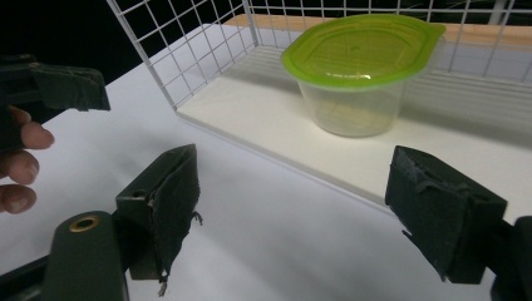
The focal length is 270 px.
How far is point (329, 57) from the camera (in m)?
0.201
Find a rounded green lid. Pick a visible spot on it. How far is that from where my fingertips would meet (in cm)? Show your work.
Where the fingertips would meet: pixel (287, 166), depth ≈ 11.2 cm
Rounded green lid: pixel (364, 48), depth ≈ 20.0 cm
Ahead = object depth - fingertip depth = 20.0 - 11.2 = 8.8 cm
Right of the fingertips ≈ 6.4 cm
Down from the fingertips ≈ -8.2 cm
Total distance = √(ahead² + right² + down²) = √(8.8² + 6.4² + (-8.2)²) = 13.6 cm
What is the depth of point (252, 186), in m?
0.230
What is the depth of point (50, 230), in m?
0.248
